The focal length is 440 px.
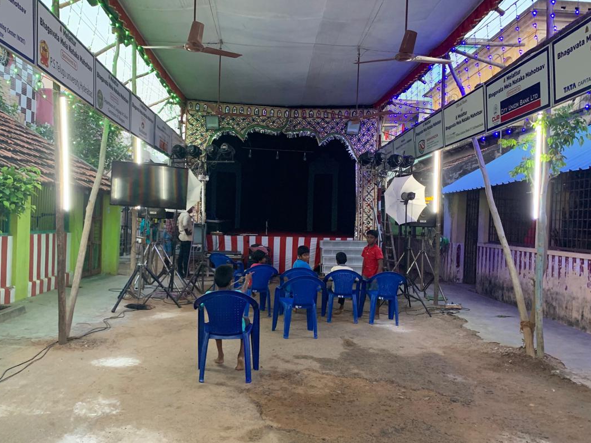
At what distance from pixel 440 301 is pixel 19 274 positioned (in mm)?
7051

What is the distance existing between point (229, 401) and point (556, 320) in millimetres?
5720

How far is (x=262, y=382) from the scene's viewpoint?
3.77 metres

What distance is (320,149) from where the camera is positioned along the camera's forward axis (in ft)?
43.0

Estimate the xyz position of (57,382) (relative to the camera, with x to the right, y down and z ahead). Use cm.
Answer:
(-197, 134, 358)

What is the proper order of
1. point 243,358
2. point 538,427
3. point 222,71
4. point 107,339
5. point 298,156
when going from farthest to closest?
point 298,156
point 222,71
point 107,339
point 243,358
point 538,427

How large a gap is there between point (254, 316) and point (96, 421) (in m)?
1.47

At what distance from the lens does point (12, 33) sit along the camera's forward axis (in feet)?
10.0

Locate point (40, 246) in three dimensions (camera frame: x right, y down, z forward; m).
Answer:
(-4.49, 0.45, 7.67)

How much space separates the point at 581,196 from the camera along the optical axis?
21.8 ft

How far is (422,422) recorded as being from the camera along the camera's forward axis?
3098 millimetres

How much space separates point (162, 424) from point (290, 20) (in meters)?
5.80

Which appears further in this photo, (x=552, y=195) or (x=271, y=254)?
(x=271, y=254)

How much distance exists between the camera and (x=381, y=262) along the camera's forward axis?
7.12 meters

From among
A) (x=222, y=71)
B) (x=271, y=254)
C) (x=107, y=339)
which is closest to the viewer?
(x=107, y=339)

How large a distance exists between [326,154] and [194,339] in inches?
366

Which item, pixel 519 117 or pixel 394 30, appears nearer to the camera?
pixel 519 117

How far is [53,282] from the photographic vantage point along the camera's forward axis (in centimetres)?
812

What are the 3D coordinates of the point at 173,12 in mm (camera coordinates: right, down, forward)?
(-1792, -3055, 6509)

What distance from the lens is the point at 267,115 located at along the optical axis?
11.2 meters

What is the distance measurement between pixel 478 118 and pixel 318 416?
376 centimetres

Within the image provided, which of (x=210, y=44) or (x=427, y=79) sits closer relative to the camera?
(x=210, y=44)

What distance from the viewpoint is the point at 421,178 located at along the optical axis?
9.58 meters
